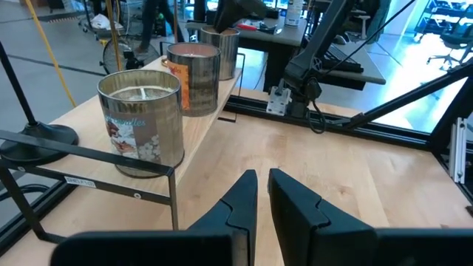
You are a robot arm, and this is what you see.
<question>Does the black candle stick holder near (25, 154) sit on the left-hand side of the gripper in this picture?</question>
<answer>Yes</answer>
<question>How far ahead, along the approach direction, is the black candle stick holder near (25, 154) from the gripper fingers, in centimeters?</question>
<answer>~12.2 centimeters</answer>
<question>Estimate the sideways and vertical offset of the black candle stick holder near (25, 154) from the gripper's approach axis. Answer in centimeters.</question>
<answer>22.7 centimeters to the left, 4.5 centimeters down</answer>
